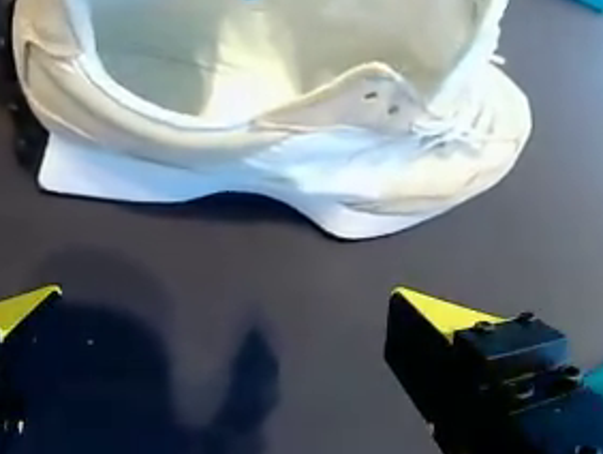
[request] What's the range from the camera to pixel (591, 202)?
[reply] 14.1 inches
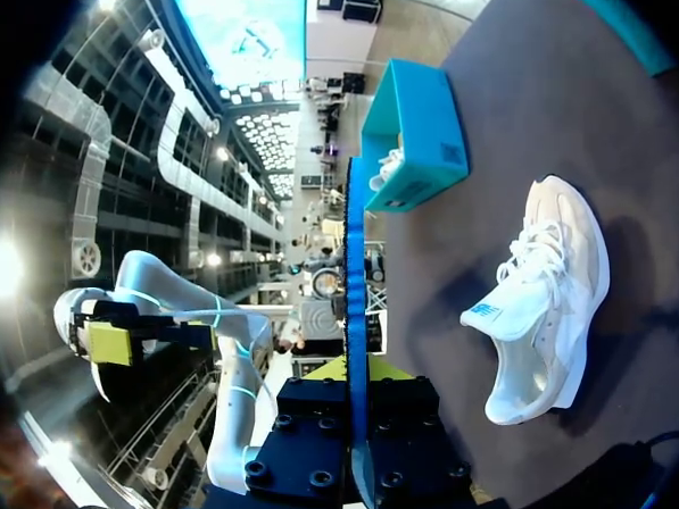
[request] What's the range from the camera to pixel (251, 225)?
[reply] 278.3 inches
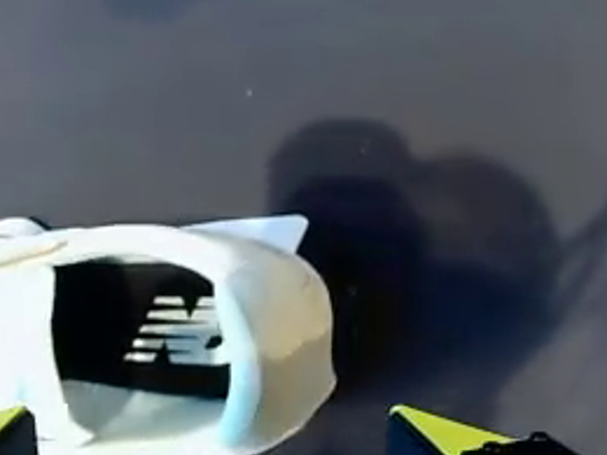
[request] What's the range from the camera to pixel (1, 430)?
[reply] 3.0 inches
